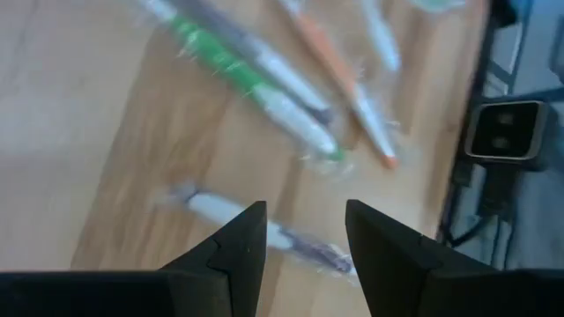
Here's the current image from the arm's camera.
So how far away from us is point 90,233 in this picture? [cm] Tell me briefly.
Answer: Point 90,233 sits about 12.6 centimetres away.
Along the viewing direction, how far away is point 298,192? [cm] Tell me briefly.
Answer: The camera is 16.9 centimetres from point 298,192.
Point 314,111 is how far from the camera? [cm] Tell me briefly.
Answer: Point 314,111 sits about 16.7 centimetres away.
